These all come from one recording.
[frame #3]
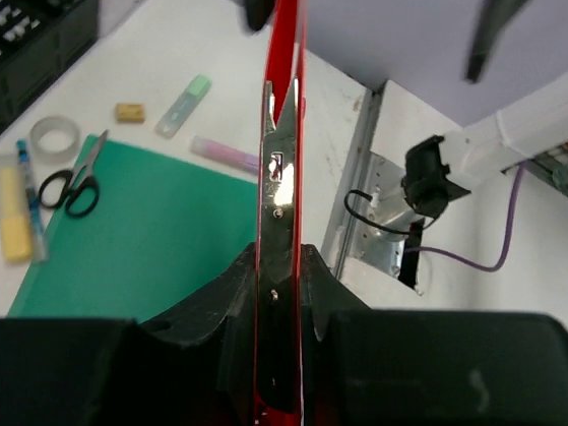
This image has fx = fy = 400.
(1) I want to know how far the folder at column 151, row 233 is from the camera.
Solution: Estimated at 461mm.
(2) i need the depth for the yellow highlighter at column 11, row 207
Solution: The yellow highlighter at column 11, row 207 sits about 401mm away.
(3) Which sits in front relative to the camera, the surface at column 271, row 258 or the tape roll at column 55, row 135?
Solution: Pretty sure it's the surface at column 271, row 258.
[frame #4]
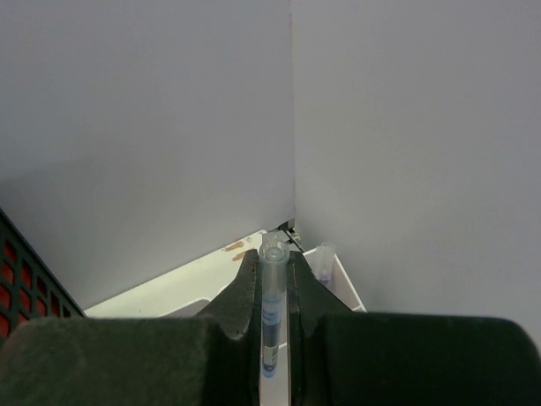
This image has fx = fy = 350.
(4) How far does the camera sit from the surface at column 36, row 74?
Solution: Estimated at 257mm.
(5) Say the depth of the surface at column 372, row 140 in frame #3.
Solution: Roughly 681mm.
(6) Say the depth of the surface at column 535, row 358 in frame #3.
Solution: 31mm or so.
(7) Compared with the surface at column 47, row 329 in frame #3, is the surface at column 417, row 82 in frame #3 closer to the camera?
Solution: No
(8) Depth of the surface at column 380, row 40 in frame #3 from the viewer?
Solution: The depth is 701mm.
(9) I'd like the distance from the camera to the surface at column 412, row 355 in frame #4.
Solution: 31mm.
